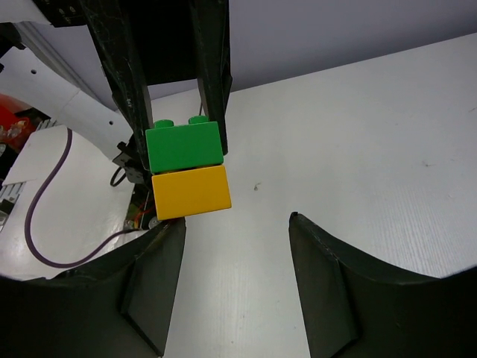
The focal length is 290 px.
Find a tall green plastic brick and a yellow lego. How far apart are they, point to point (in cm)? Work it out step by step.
Tall green plastic brick: at (189, 145), depth ≈ 12.7 cm
Yellow lego: at (184, 193), depth ≈ 12.3 cm
Gap across the image ≈ 2.0 cm
Depth gap = 12.7 − 12.3 = 0.4 cm
Distance = √(gap across the image² + depth gap²) = √(2.0² + 0.4²) = 2.0 cm
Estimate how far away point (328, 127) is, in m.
0.551
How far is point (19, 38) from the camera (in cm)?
40.1
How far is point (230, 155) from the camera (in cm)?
59.3
